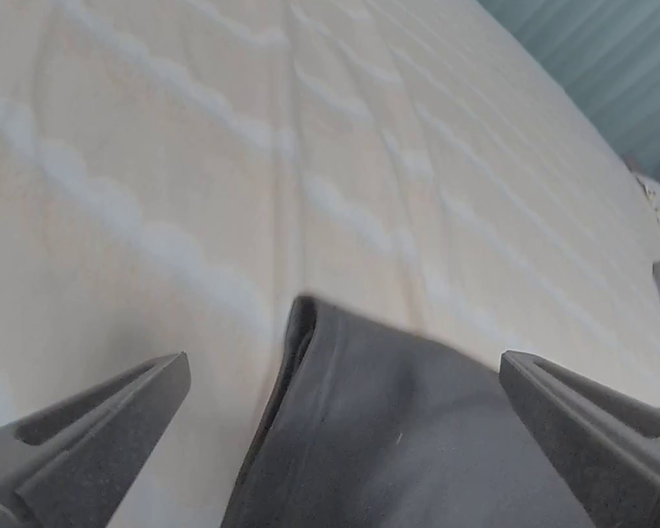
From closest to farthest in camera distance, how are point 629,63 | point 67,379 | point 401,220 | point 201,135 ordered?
point 67,379 → point 201,135 → point 401,220 → point 629,63

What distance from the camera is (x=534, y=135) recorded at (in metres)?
0.431

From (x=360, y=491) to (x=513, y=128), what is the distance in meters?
0.436

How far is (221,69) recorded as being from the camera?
6.60 inches

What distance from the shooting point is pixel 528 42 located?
1147 mm

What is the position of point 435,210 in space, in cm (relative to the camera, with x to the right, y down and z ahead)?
(7.0, -3.4, 21.5)

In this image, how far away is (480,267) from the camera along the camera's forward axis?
22.2 cm

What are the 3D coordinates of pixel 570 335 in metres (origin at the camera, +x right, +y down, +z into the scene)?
(0.207, 0.070, 0.260)

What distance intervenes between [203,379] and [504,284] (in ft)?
0.679

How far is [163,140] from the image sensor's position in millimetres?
134

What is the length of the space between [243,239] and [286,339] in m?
0.044

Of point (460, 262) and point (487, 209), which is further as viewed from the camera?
point (487, 209)

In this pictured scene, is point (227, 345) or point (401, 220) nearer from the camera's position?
point (227, 345)

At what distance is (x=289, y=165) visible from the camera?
165 millimetres

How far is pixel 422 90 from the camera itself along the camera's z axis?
11.08 inches

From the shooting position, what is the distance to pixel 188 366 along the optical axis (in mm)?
104

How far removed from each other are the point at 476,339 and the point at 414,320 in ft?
0.168

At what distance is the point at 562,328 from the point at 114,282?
31.1 cm

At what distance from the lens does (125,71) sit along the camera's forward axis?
13.4 cm

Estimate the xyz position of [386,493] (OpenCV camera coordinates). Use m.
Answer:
(0.021, 0.092, 0.125)

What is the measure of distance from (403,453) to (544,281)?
212 mm

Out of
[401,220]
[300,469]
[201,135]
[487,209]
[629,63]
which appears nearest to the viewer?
[300,469]
